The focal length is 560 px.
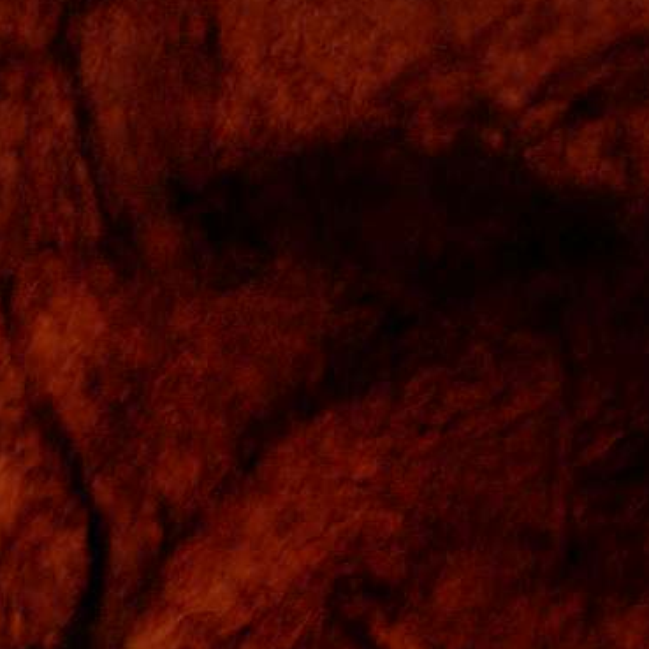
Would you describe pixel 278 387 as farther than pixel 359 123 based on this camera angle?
Yes

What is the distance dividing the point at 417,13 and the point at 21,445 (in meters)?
2.30

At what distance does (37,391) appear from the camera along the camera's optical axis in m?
2.38

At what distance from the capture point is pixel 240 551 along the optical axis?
201cm

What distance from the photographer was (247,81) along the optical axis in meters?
1.88

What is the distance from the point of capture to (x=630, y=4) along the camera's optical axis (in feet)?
4.84

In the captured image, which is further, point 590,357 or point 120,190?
point 120,190

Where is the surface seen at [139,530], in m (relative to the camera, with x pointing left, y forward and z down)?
(0.72, 2.17, 0.78)

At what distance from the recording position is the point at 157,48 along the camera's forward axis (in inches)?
77.1

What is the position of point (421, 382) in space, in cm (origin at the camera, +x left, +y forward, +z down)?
(-29, 184, 17)

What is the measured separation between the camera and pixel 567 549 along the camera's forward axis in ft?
5.74

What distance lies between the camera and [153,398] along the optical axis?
218cm

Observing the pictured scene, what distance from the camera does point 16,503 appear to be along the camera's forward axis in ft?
7.80

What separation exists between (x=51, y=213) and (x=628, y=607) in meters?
2.48

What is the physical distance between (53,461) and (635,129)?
238 cm

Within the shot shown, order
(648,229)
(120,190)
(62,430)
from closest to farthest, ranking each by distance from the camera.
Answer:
(648,229) < (120,190) < (62,430)

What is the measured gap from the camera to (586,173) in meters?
1.61

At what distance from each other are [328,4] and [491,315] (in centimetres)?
110

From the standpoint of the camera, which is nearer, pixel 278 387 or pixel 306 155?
pixel 306 155

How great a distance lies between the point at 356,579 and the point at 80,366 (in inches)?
53.4

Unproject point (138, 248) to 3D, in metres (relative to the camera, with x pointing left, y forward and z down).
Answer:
(0.76, 2.17, -0.31)

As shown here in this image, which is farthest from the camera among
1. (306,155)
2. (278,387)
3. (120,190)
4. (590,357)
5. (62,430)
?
(62,430)

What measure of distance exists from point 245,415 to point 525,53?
4.72 feet
